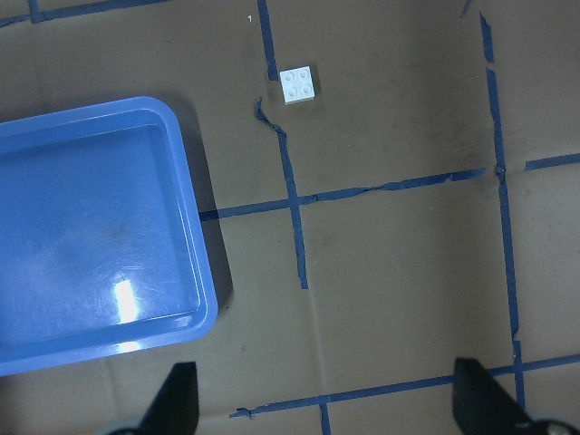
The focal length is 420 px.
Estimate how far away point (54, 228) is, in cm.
47.0
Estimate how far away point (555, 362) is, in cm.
50.0
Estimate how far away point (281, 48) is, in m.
0.453
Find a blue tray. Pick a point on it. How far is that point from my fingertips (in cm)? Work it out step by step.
Where the fingertips would meet: at (322, 369), depth: about 16.0 cm
Blue tray: at (105, 275), depth: about 47.7 cm
Ahead = object depth - fingertip depth = 47.7 - 16.0 = 31.7 cm
Right of the fingertips: about -22.3 cm
Down from the fingertips: about 0.9 cm
Distance = sqrt(ahead^2 + right^2 + down^2) = sqrt(31.7^2 + (-22.3)^2 + 0.9^2) = 38.8 cm
